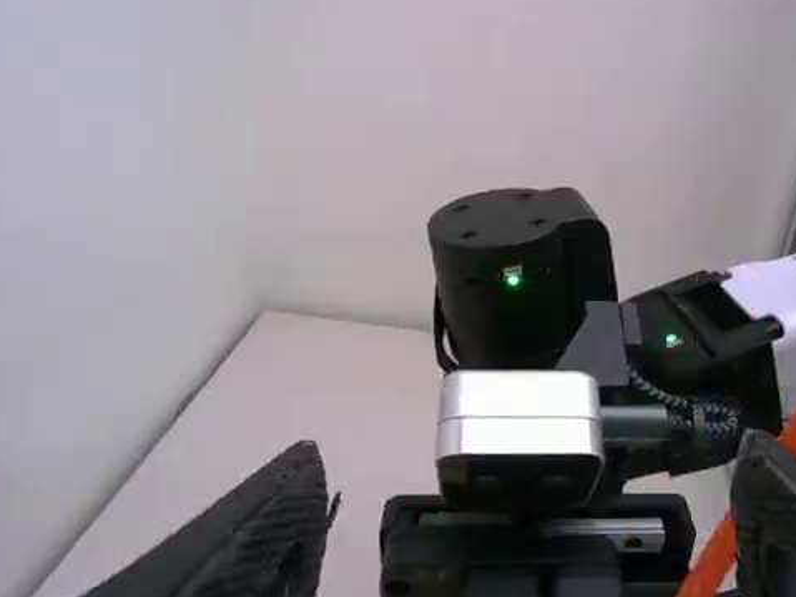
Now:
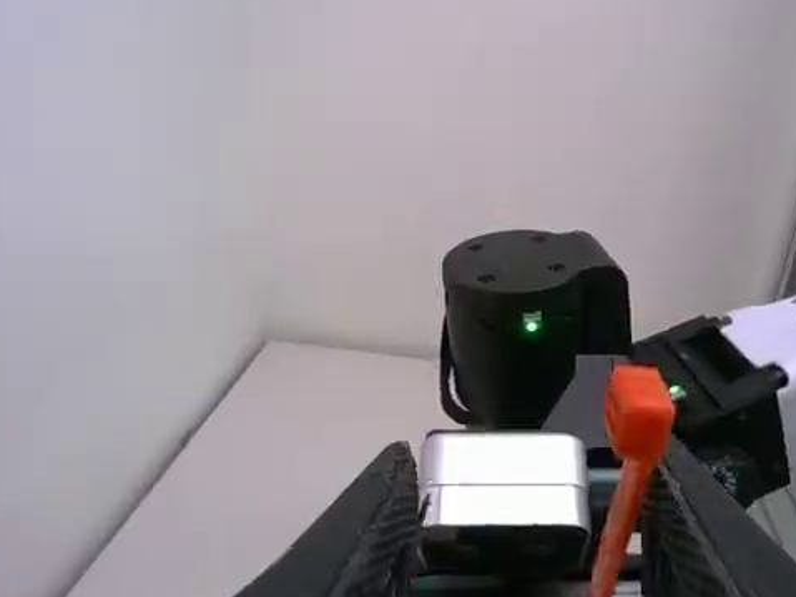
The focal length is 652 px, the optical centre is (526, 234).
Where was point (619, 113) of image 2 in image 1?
[621, 93]
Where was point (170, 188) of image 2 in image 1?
[172, 153]
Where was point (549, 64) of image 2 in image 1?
[553, 41]
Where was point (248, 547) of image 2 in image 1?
hidden
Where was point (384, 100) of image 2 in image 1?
[388, 72]
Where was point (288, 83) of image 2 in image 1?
[291, 53]
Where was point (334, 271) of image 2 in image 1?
[333, 243]
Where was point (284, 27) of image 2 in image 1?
out of view
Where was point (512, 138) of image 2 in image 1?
[514, 115]
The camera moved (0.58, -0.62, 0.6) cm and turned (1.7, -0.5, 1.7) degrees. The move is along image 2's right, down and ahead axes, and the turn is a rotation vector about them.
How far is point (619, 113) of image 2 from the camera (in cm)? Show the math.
Same point in image 1: (621, 93)
Lens distortion: small
Corrected for the turn = (621, 93) rotated by (-1.7, 0.5, -1.7) degrees = (622, 110)
Shift in x = 622 - 619 = 3 px, too small to triangulate
Depth ~ 87.8 cm
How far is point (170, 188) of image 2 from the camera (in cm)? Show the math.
Same point in image 1: (172, 153)
Lens distortion: small
Corrected for the turn = (172, 153) rotated by (-1.7, 0.5, -1.7) degrees = (178, 183)
Shift in x = 178 - 170 = 8 px, too small to triangulate
Depth ~ 71.9 cm
